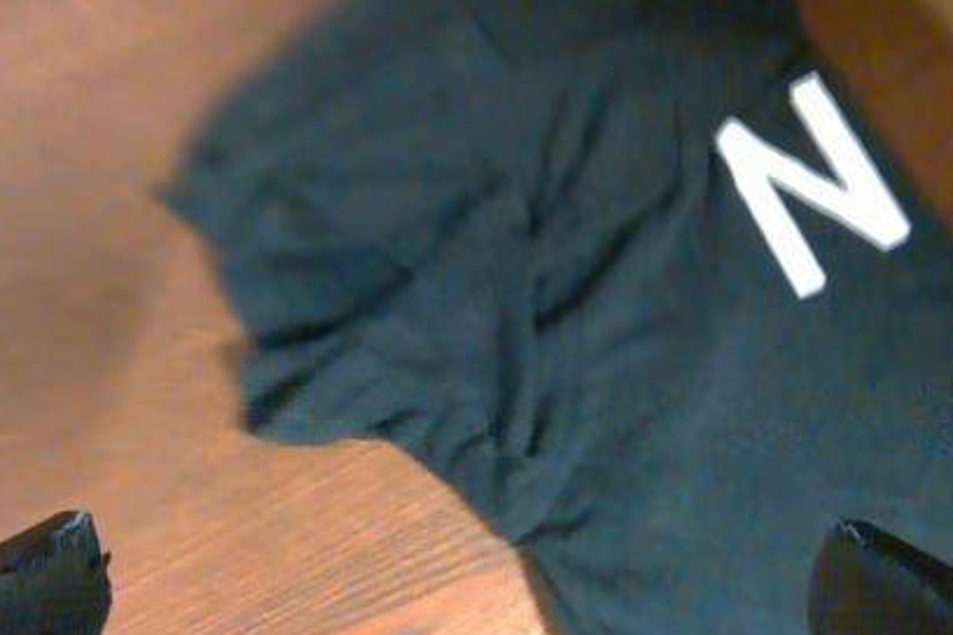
Tell me which way, left or right, the TCP should go for the fabric at x=596, y=276. Return JSON.
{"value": "right"}
Please report the distance between the lens and the fabric at x=596, y=276. (Unit: centimeters) Return JSON.
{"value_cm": 32.2}
